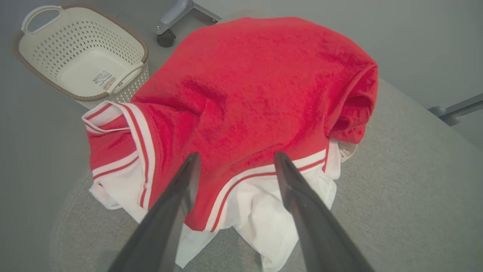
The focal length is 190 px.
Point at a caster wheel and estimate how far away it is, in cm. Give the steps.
Location: (166, 38)
Opposite edges: (158, 43), (174, 35)
Size in pixels = √((174 − 158)² + (43 − 35)²) = 18 px
Physical size ≈ 6.6 cm
Distance from the camera = focal length × physical size / size in pixels = 190 × 6.6 / 18 = 69.7 cm
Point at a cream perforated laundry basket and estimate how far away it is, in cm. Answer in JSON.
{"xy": [53, 49], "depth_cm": 51.1}
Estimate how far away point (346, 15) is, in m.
0.49
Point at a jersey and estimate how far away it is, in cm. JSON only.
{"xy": [245, 94], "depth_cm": 14.7}
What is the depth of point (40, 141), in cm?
50.6
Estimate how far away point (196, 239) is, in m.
0.18
